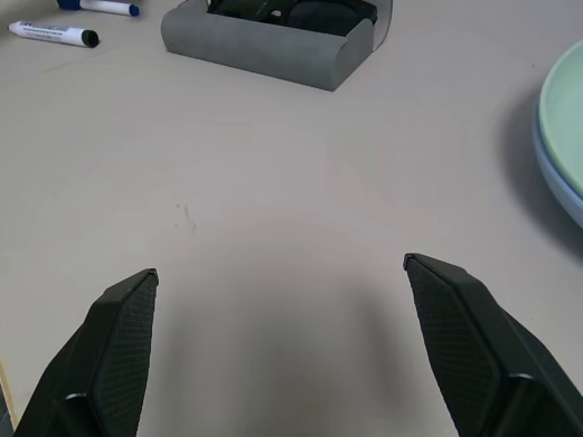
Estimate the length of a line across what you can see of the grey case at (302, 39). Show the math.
Real size ≈ 17.3 cm
Edges: (163, 39), (383, 39)
Size in the image = 383 - 163 = 220 px
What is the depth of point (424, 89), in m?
0.287
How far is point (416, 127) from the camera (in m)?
0.266
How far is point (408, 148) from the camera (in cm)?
25.5
